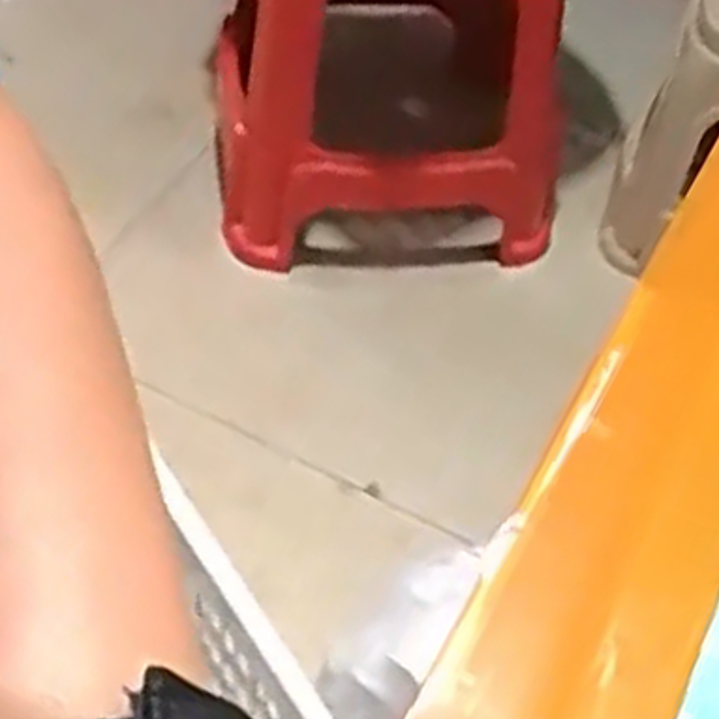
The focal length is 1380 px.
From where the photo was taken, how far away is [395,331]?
1367mm

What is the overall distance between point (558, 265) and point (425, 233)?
0.499 feet

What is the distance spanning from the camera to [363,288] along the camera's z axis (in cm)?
140.4

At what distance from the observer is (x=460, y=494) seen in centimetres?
121.6

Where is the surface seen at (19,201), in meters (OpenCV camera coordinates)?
(-0.071, -0.033, 0.283)

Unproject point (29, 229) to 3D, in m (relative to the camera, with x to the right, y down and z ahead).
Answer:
(-0.069, -0.027, 0.281)

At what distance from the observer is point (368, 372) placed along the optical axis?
136.5cm

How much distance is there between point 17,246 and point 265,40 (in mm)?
1000

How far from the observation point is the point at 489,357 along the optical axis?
1.31 meters

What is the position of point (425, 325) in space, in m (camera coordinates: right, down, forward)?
(0.064, -0.034, 1.355)

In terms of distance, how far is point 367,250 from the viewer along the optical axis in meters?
1.46

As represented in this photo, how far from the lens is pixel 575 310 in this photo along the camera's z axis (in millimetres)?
1474

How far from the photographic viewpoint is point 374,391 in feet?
4.43

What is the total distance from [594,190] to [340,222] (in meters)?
0.26

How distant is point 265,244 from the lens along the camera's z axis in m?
1.38
